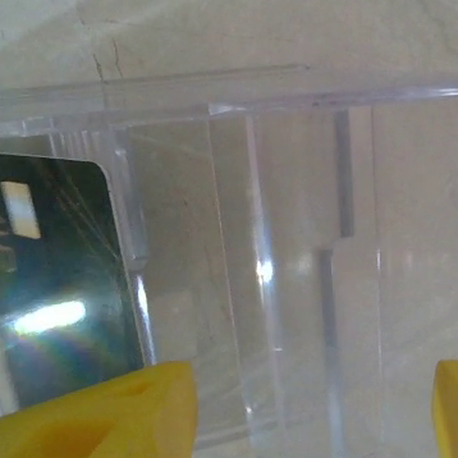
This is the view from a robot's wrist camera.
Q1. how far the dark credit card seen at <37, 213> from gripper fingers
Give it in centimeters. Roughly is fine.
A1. 7 centimeters.

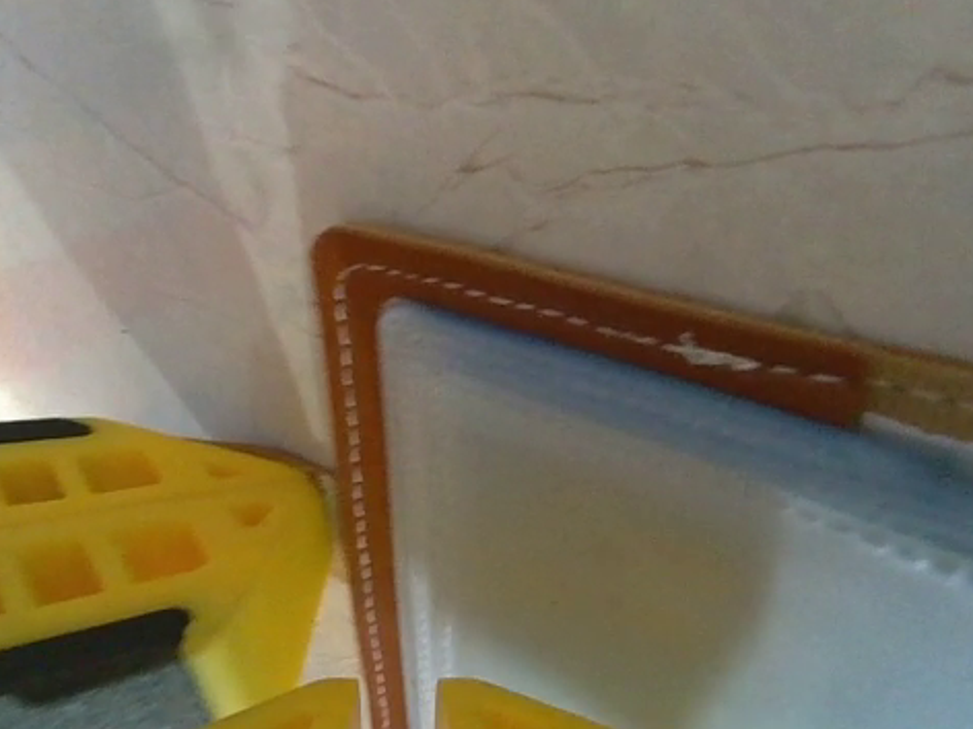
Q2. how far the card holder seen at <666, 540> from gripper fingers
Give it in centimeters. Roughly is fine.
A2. 4 centimeters.

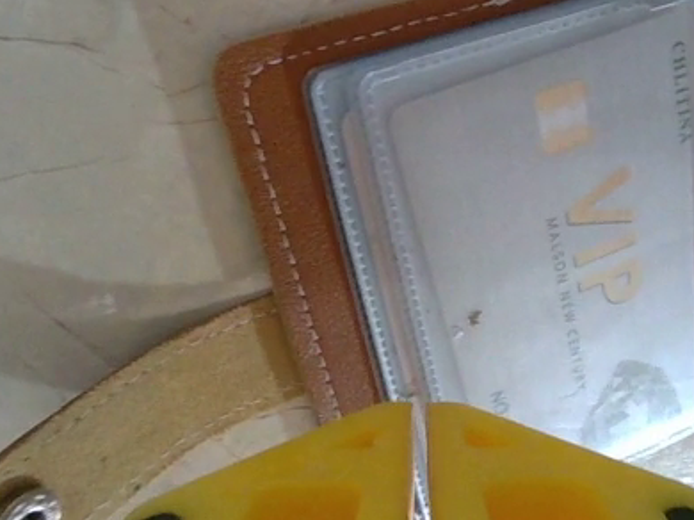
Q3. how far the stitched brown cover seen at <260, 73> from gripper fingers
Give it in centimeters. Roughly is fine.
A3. 6 centimeters.

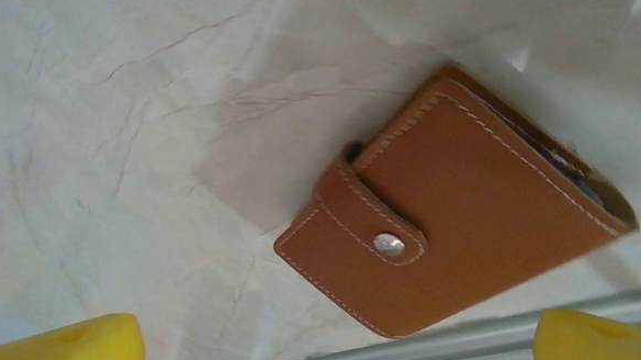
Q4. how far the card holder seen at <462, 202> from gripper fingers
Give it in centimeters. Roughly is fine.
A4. 6 centimeters.

